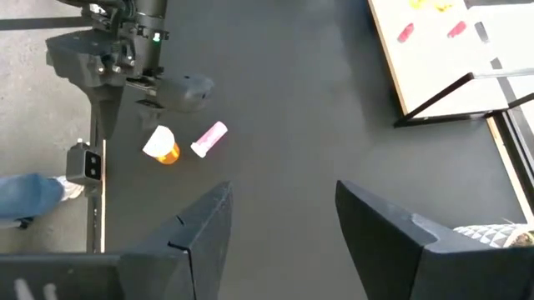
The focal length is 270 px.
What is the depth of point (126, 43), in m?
0.260
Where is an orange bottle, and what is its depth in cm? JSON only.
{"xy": [163, 147], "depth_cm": 38.7}
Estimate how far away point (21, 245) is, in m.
1.116
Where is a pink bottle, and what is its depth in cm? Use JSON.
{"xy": [209, 137], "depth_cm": 44.5}
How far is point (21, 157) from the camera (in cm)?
121.0
